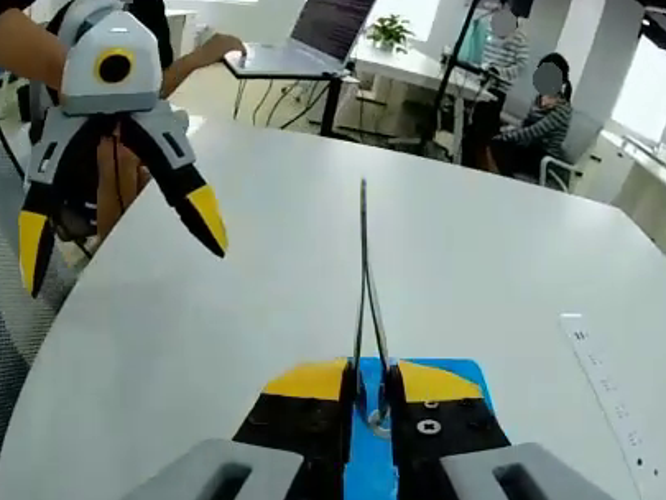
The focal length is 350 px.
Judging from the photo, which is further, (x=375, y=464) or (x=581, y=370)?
(x=581, y=370)

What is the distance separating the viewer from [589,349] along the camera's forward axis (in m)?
0.344

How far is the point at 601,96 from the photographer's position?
282.5cm

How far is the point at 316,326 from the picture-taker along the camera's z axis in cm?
32.8

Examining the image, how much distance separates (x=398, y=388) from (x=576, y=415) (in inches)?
12.63

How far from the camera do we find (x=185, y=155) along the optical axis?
228mm

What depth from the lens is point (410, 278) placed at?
1.324ft

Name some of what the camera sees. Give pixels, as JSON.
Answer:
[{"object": "tweezers", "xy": [364, 280]}]

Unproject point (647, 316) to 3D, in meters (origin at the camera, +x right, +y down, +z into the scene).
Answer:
(0.529, 0.140, 0.408)

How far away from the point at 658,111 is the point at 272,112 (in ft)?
17.916

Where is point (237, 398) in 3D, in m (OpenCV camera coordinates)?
(-0.078, 0.119, 0.253)

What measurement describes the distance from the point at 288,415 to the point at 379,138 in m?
2.989

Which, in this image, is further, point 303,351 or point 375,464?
point 303,351

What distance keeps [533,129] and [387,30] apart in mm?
1645

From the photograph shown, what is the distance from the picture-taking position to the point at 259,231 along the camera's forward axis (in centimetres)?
41.9

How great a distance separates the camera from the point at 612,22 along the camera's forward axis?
2233mm

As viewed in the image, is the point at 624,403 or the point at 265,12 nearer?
the point at 624,403

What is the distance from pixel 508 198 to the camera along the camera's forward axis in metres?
0.652
